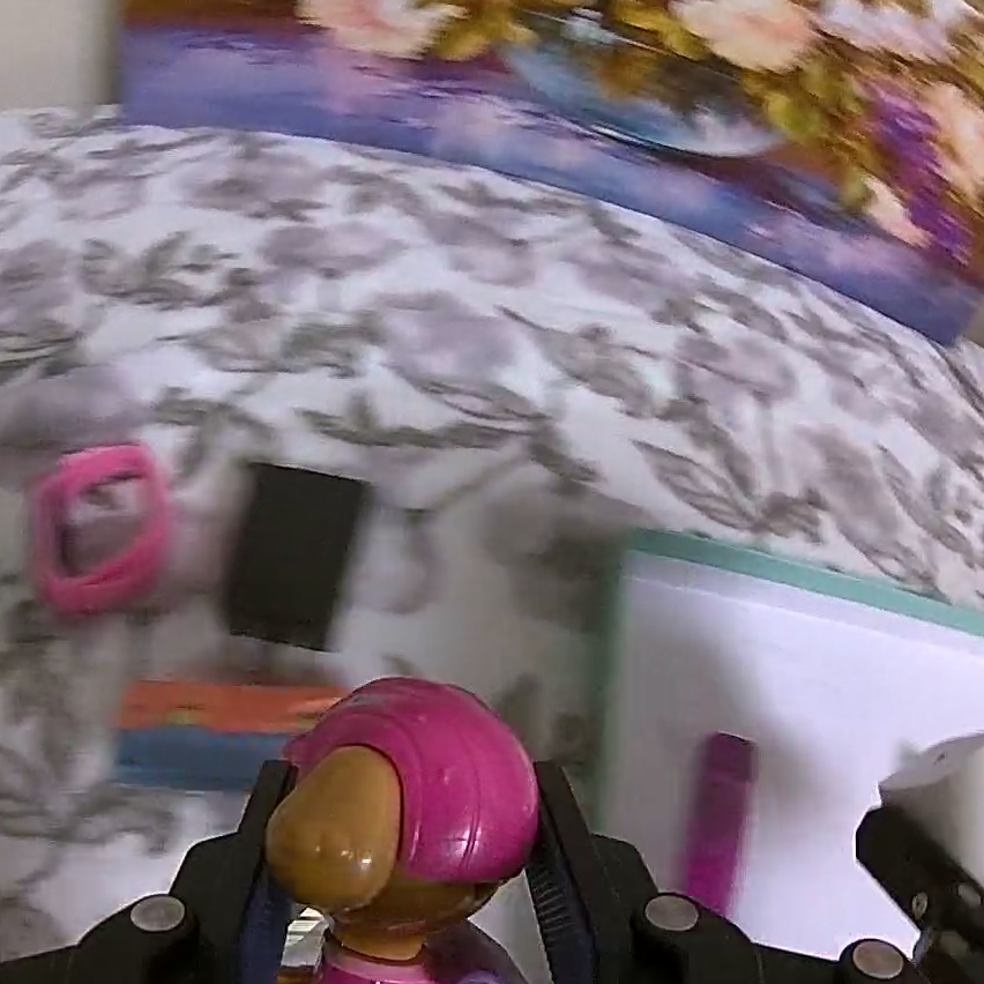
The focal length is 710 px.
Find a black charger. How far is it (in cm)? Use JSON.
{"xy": [293, 554], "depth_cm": 21.8}
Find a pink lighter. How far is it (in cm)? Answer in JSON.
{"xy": [714, 815], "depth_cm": 21.5}
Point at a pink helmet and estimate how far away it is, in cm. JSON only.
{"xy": [408, 821], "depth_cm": 9.0}
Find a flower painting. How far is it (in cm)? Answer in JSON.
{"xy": [583, 4], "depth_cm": 27.0}
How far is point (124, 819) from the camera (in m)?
0.202
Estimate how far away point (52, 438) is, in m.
0.254
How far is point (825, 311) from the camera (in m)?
0.364
